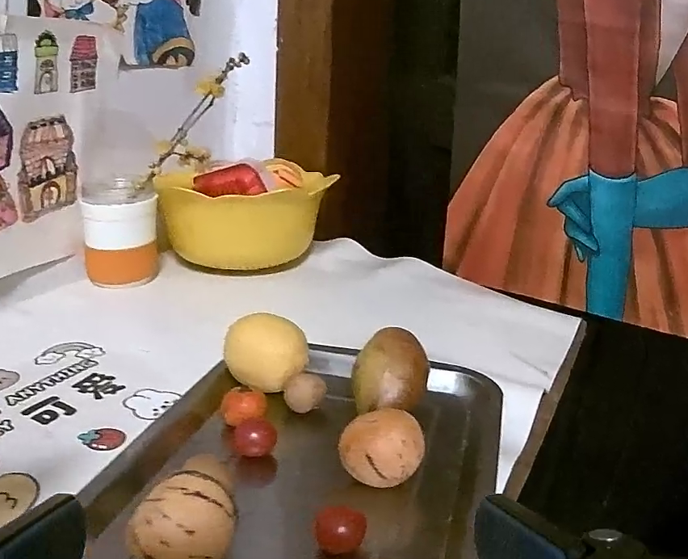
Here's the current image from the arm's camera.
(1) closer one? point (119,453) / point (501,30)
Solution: Point (119,453) is closest.
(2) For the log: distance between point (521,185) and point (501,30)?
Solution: Estimated: 0.238 metres.
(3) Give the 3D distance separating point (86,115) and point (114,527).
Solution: Around 0.471 metres.
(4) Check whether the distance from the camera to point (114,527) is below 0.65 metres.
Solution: Yes
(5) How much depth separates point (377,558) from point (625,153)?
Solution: 0.540 metres farther.
